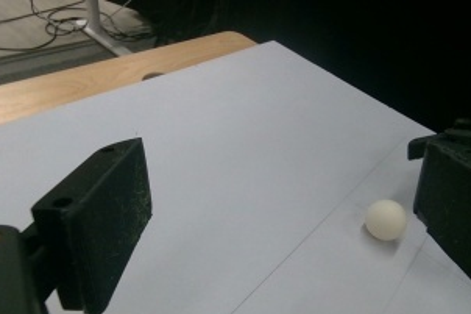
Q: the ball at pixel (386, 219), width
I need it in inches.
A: 1.6 inches
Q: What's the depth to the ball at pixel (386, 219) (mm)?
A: 323 millimeters
